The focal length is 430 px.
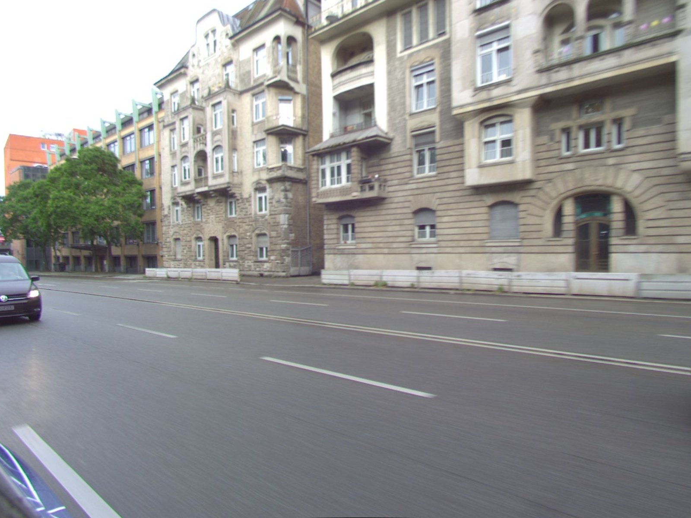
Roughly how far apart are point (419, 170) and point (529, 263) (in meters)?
7.56

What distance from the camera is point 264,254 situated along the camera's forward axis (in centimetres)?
3215

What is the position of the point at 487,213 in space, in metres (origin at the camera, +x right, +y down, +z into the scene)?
(6.65, -2.08, 19.83)

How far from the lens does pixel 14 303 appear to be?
11.9 metres

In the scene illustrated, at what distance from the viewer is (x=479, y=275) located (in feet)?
56.5

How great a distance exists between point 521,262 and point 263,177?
64.6 feet

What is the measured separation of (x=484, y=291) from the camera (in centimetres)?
1704

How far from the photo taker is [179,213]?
4043 cm

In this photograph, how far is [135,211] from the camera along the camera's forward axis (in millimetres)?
50665

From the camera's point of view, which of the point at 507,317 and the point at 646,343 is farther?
the point at 507,317

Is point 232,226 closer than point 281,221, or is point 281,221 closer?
point 281,221

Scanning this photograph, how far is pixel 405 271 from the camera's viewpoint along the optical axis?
64.7 feet

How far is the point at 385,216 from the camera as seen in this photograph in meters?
23.8

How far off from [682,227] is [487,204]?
24.3 ft

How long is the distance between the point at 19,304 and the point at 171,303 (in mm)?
4645

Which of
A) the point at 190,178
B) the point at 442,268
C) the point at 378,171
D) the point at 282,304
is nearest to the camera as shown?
the point at 282,304

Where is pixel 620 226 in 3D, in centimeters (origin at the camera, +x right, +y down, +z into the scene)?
(1057, -122, 1612)

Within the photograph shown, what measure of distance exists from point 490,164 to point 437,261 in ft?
17.5

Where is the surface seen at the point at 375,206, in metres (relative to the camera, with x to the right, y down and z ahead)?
(1.69, -2.91, 24.34)

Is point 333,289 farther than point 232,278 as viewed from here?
No

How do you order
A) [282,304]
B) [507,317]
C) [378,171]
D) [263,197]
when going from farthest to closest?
[263,197]
[378,171]
[282,304]
[507,317]

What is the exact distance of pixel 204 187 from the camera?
117 ft

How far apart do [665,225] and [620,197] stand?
1.84 meters
